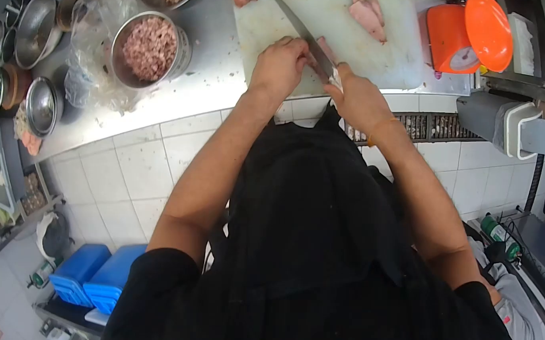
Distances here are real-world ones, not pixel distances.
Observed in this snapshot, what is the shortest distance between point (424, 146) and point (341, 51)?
1300mm

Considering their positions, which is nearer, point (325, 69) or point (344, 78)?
point (344, 78)

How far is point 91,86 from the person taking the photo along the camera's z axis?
1.433 feet

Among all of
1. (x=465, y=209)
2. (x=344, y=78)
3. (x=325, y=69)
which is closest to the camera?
(x=344, y=78)

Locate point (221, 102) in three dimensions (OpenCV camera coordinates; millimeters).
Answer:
(-111, -148, 513)

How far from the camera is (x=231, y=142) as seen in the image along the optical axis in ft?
1.22

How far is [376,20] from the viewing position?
39.6cm

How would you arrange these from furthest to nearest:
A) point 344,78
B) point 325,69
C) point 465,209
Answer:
point 465,209, point 325,69, point 344,78

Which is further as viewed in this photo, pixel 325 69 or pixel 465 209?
pixel 465 209

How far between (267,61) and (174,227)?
0.971 feet

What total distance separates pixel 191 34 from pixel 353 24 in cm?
34.1

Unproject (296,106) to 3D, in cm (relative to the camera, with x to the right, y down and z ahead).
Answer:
(13.7, -35.8, 134.6)

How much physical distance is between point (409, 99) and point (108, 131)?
1.53m

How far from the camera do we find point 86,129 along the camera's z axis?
0.54 meters

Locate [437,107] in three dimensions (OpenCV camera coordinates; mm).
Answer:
(1071, -428, 1298)

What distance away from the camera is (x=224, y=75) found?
1.608 ft

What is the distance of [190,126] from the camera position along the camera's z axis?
1.39m

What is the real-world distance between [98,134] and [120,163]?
1.09 meters

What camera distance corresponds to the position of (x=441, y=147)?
1412 millimetres

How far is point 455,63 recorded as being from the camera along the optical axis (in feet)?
1.35

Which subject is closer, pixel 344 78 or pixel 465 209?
pixel 344 78

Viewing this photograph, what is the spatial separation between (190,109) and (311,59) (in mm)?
282

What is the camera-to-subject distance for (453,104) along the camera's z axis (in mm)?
1261
